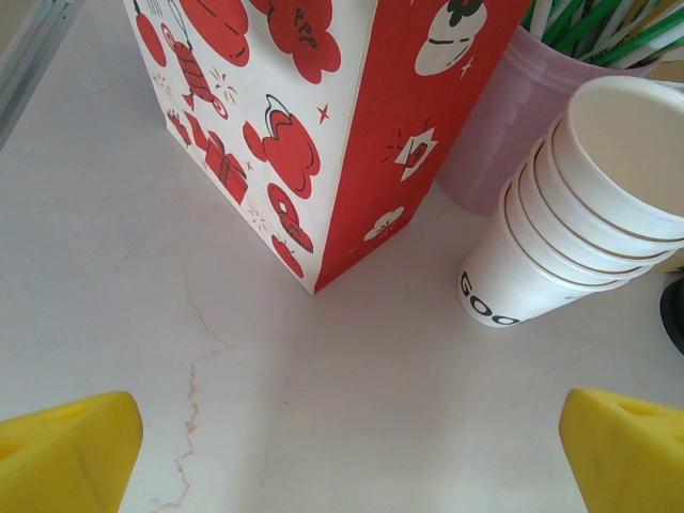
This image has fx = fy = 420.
<question>Q: distance between the spot at pixel column 570, row 435 and the spot at pixel column 626, row 81, in cm?</question>
<answer>19.5</answer>
<question>So how far away from us is the spot at pixel column 626, row 81 in this picture, in cm?</question>
<answer>20.8</answer>
<question>How far away from the viewer does the spot at pixel column 242, row 66 sit, in cm?</question>
<answer>19.8</answer>
<question>If you measured from the camera, would the spot at pixel column 603, row 388 or the spot at pixel column 570, row 435 be closer?</question>
<answer>spot at pixel column 570, row 435</answer>
<question>Distance of the spot at pixel column 51, row 215 from the lens, in cm?</question>
<answer>32.7</answer>
<question>Work out how far the spot at pixel column 106, row 204 is from the camera's viewpoint. (in cm)</question>
<answer>33.7</answer>
<question>Say whether the spot at pixel column 218, row 55 is located less than 50cm from the camera that shot this.</question>
<answer>yes</answer>
